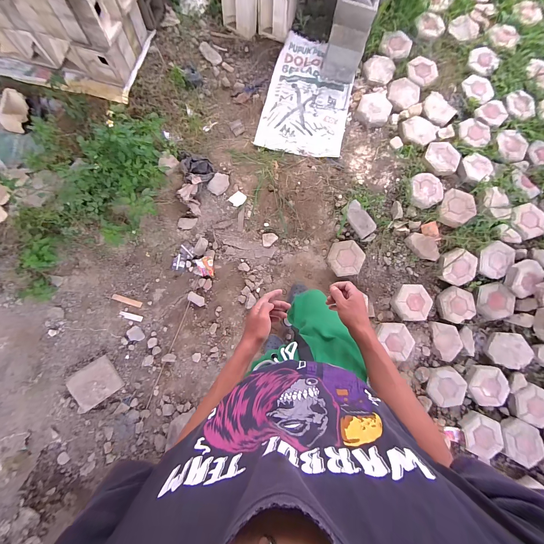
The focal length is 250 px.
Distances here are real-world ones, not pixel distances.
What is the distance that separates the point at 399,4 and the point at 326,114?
0.751m

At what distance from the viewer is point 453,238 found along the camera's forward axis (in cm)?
140.3

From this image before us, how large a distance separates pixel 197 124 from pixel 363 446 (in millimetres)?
1739

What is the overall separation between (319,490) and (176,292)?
140.8 centimetres

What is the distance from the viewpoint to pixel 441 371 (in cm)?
135.6

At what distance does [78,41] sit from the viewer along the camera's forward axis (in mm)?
1278

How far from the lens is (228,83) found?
158.1cm

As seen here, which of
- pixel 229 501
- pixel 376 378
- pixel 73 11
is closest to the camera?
pixel 229 501

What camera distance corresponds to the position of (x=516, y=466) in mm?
1287

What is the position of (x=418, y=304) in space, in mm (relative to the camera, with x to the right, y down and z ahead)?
(813, 182, 1390)

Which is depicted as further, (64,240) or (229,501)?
(64,240)

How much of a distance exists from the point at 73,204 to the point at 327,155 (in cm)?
138.3

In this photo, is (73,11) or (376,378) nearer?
(376,378)

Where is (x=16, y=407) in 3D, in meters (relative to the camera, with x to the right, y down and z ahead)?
(-1.155, 0.613, 1.134)

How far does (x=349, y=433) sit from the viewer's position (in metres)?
0.280

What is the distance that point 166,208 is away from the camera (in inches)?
56.08

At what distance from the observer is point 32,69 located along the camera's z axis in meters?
1.467

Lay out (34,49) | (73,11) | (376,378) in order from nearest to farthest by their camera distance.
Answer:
(376,378), (73,11), (34,49)

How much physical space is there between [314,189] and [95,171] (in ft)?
3.778

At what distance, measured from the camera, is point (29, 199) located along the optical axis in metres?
1.190

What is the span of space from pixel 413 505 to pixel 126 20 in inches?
83.46

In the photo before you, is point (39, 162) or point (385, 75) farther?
point (385, 75)

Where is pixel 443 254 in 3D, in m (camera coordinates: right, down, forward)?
(0.965, -0.099, 1.410)
